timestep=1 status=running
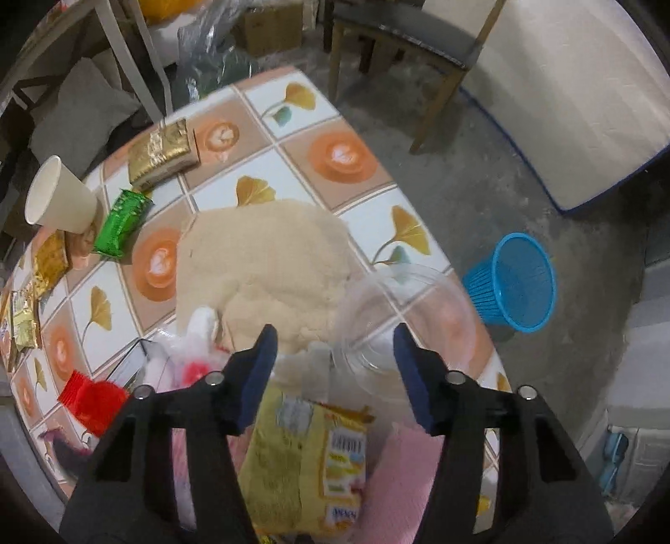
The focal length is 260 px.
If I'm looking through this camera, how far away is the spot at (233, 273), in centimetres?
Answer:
It's 19.6 cm away.
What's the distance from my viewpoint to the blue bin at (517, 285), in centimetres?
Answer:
Around 65.2 cm.
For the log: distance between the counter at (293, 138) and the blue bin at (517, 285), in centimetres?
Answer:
That's roughly 75.7 cm.
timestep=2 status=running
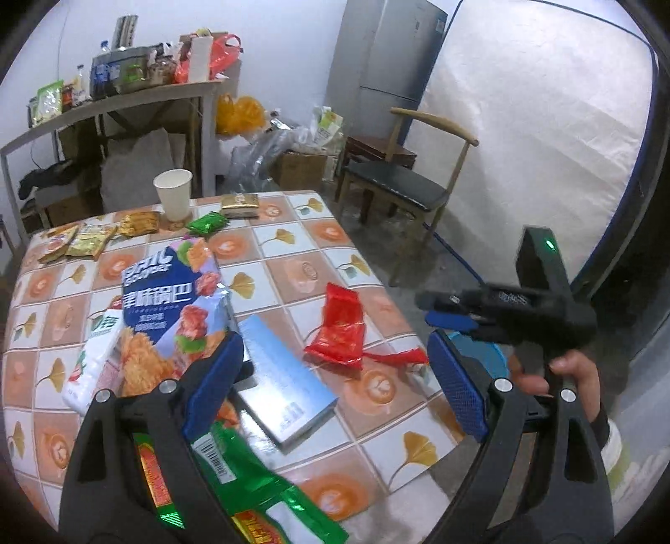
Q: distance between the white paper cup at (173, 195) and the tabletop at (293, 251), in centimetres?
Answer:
Just about 24.7 cm.
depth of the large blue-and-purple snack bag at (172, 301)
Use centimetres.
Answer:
It's about 19.0 cm away.
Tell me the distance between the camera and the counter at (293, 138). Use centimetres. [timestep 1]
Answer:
23.4 cm.
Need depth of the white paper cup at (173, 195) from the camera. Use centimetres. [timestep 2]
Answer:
38.0 cm from the camera.
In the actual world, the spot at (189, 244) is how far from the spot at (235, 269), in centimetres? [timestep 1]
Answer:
Around 5.2 cm.
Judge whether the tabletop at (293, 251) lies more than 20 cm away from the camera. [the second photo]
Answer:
Yes
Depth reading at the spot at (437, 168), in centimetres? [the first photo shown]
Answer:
The camera is 81.8 cm from the spot at (437, 168).
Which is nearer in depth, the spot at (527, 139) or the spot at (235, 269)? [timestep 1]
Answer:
The spot at (235, 269), by the look of it.
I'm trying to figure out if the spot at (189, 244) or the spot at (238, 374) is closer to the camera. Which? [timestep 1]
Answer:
The spot at (238, 374) is closer to the camera.
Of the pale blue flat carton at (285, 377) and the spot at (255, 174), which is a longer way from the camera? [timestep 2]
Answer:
The spot at (255, 174) sits farther back.
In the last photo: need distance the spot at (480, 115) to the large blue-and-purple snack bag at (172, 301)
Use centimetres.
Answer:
I get 162.9 cm.
